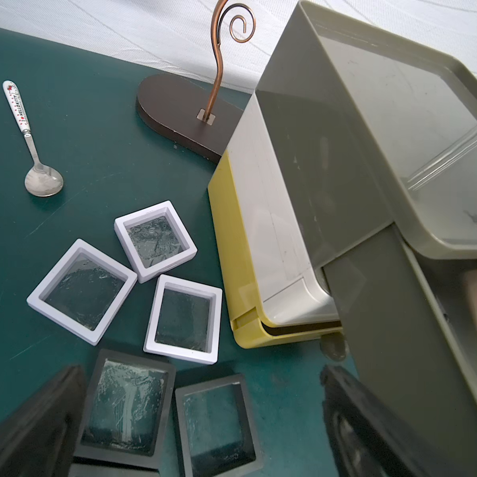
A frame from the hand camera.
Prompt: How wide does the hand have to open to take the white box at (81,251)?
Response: 7.0 cm.

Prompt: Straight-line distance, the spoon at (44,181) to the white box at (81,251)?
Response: 8.5 cm.

